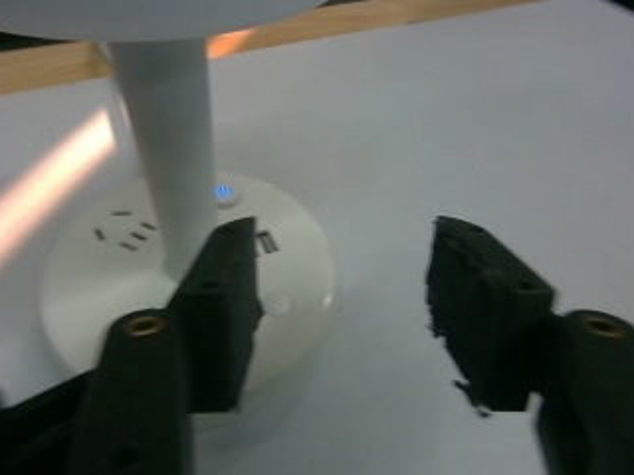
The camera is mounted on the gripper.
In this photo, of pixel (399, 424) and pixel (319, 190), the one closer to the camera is pixel (399, 424).
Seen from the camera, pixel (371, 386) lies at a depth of 18cm.
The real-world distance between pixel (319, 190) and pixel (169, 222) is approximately 12cm.
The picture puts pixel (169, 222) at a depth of 14cm.
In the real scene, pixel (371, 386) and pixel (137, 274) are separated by 10cm, point to point.
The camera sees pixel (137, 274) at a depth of 16cm.
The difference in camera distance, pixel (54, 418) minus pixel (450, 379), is -12cm.
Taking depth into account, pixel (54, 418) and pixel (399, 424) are 14cm apart.
